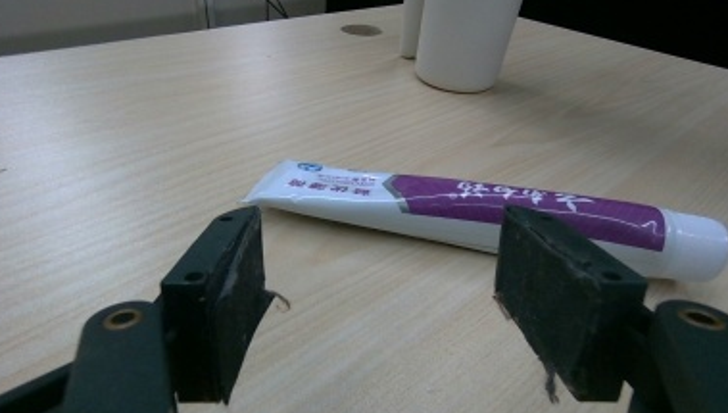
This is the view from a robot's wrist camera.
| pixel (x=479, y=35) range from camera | 30.9 centimetres |
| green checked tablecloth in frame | 0 |
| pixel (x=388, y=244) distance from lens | 18.9 centimetres |
